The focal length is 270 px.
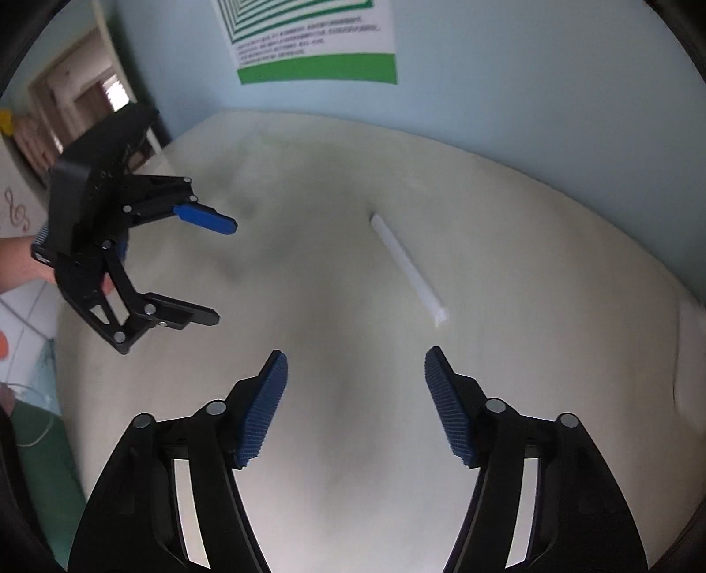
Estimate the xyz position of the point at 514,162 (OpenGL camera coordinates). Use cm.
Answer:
(20.5, 16.3, -27.8)

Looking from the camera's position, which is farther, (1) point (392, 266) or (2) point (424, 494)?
(1) point (392, 266)

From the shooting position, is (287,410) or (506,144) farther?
(506,144)

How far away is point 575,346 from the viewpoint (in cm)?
17.7

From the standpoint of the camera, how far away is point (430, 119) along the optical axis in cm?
31.3

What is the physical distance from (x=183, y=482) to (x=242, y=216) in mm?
299

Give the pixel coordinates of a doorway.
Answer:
(88, 97)

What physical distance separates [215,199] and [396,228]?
262 millimetres

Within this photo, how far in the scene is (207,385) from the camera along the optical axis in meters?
0.196

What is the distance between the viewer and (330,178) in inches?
12.43

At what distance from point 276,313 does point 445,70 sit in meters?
0.336

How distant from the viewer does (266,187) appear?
1.067ft

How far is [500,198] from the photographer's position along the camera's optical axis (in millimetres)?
266

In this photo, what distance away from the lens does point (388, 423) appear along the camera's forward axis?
0.562 ft

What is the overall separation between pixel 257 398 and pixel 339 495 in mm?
126

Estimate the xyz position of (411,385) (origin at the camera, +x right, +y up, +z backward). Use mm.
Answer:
(40, -69, -183)

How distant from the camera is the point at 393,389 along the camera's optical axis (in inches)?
7.19

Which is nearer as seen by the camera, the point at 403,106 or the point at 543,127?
the point at 543,127
